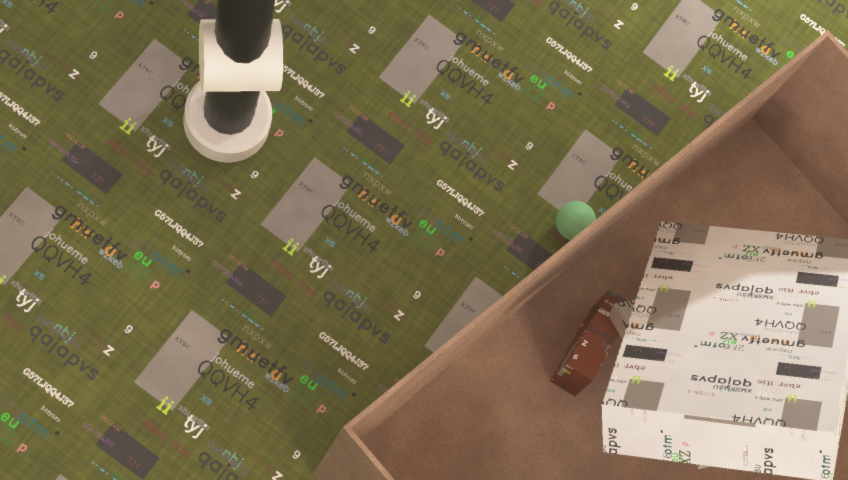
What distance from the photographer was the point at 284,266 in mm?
1892

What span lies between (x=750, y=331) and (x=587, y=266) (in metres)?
0.244

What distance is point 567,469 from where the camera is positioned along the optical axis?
1.877m

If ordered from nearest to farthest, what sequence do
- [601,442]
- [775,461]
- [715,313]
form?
[775,461]
[715,313]
[601,442]

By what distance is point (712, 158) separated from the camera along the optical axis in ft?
6.563

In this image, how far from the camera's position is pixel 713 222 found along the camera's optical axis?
1.979m

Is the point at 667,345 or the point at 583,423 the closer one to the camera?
the point at 667,345

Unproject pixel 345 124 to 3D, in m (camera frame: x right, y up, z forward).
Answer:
(-0.079, 0.116, 1.946)

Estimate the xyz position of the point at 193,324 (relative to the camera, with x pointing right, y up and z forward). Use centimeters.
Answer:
(-22.1, -8.1, 186.0)

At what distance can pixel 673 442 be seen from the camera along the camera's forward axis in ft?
5.513

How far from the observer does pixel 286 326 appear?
1.875 meters

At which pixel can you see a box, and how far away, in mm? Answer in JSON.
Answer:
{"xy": [588, 347], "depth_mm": 1842}

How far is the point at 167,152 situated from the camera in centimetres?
190.6

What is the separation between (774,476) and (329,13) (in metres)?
0.643

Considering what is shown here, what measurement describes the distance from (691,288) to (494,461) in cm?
25.5

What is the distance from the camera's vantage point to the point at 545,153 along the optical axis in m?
1.974

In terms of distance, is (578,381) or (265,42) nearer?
(265,42)

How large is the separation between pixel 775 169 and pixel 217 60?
0.622 metres
